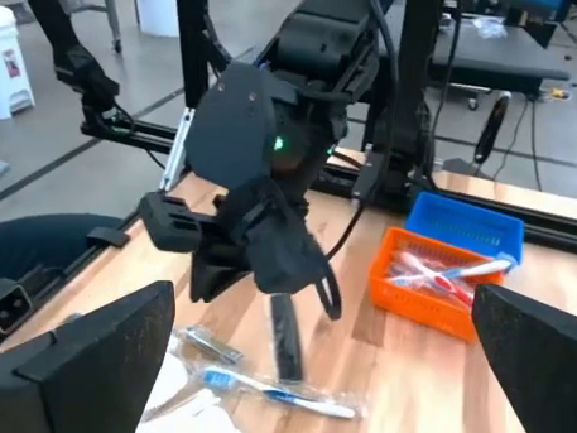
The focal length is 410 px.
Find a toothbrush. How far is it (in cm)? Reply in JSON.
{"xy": [220, 378], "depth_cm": 42.8}
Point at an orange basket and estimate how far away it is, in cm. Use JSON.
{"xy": [422, 304], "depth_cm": 48.7}
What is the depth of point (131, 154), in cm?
240.6
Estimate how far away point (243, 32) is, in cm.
403.2
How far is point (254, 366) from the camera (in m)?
0.45
